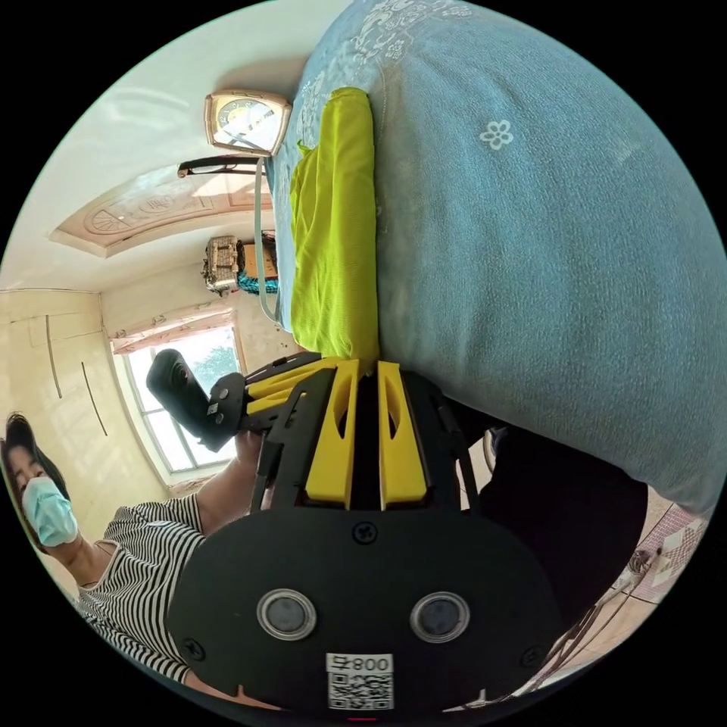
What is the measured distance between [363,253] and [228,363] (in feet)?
13.166

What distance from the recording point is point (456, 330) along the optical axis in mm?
147

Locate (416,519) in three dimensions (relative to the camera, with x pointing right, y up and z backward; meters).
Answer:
(0.014, -0.040, -0.047)

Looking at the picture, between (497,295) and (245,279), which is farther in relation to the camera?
(245,279)

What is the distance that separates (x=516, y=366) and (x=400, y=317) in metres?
0.122

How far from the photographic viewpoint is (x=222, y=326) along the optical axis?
9.734 feet

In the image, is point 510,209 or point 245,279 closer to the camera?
point 510,209

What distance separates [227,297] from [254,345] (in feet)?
3.121

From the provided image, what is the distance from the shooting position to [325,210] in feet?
0.841

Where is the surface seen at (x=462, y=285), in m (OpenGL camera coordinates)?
(0.068, 0.059, -0.135)

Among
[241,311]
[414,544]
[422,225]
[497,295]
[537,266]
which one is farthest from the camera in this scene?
[241,311]

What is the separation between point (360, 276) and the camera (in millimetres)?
216

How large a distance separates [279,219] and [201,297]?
2.902 meters

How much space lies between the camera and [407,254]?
0.183 m

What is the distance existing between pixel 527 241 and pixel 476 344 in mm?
74

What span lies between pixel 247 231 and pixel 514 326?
2995 mm

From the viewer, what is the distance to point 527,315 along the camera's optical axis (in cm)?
9.7

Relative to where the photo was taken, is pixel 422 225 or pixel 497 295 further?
pixel 422 225

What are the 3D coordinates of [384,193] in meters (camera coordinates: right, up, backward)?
(0.021, 0.198, -0.192)

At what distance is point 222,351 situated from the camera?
3240 mm

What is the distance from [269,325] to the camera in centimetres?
339.3

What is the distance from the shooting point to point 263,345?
3479 mm

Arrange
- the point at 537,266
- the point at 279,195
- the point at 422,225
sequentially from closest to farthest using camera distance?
the point at 537,266
the point at 422,225
the point at 279,195
